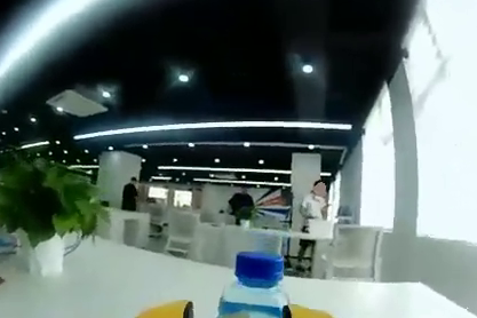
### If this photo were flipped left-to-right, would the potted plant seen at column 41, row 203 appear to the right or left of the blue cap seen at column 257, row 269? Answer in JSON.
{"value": "right"}

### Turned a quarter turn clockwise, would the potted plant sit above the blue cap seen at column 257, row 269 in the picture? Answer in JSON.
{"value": "yes"}

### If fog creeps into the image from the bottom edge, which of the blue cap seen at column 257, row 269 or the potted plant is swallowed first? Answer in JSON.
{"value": "the blue cap"}

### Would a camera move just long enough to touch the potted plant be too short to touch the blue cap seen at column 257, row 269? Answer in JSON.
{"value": "no"}

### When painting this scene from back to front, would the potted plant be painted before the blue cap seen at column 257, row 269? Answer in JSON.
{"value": "yes"}

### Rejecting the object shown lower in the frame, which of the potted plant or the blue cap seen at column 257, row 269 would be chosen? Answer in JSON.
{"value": "the potted plant"}

